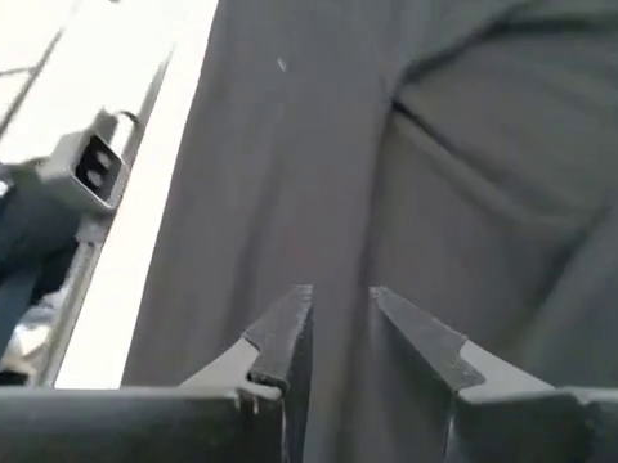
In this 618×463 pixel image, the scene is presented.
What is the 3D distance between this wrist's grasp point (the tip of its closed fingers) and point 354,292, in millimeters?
129

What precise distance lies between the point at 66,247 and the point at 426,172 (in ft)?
2.530

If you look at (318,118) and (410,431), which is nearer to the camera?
(410,431)

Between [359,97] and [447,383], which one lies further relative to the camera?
[359,97]

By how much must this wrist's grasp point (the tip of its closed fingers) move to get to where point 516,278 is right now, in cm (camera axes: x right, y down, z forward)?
(10.2, 0.6, 11.2)

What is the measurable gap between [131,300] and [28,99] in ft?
6.770

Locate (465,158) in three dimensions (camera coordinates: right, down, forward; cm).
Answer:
(10.0, -4.7, 27.1)

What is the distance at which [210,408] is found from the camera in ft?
0.112

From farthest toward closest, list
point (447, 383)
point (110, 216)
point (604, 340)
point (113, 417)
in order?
point (110, 216), point (604, 340), point (447, 383), point (113, 417)

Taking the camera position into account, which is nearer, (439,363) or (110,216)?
(439,363)

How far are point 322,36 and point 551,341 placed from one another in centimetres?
30.2

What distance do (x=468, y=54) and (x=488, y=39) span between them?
0.075 feet

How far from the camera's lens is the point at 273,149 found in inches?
12.35

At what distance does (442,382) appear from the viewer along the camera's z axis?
64 mm

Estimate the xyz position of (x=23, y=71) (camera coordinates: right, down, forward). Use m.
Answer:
(-1.425, -0.801, 2.027)

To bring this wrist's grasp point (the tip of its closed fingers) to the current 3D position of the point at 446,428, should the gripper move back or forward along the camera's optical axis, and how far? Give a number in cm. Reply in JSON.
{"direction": "back", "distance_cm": 4.5}

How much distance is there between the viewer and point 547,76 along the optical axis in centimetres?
29.4

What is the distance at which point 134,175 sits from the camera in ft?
1.100

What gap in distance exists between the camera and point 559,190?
0.245m

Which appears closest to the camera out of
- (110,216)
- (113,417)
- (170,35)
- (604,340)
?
(113,417)

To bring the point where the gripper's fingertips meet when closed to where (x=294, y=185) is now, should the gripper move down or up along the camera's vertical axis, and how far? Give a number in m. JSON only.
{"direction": "up", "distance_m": 0.051}

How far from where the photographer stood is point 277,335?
0.245 feet

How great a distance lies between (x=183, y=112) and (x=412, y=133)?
201 millimetres

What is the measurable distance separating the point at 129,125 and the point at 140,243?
128mm

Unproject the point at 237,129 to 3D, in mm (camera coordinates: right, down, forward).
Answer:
(-58, -83, 337)

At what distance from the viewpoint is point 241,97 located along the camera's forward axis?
1.173 ft

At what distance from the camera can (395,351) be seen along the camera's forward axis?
0.086m
